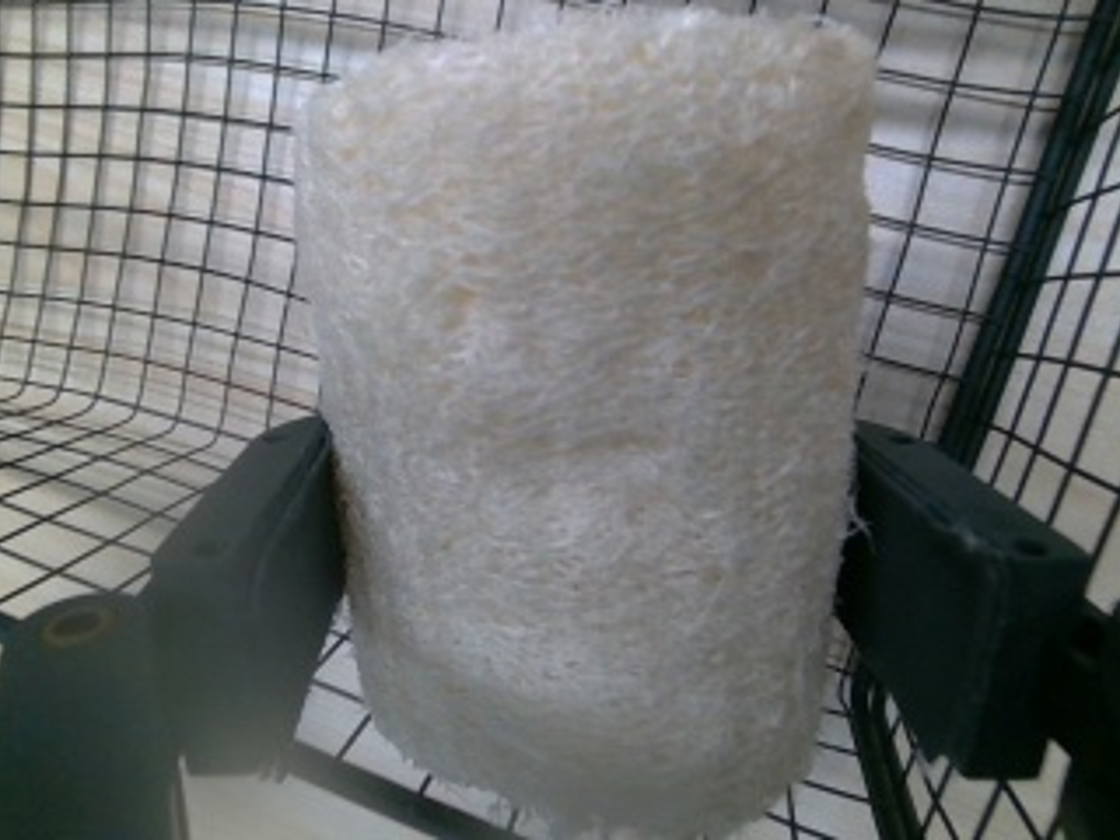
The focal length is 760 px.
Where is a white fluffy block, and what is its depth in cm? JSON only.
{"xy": [586, 201], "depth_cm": 5.5}
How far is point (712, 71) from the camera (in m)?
0.052
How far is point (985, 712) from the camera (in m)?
0.065
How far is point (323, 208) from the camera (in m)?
0.063
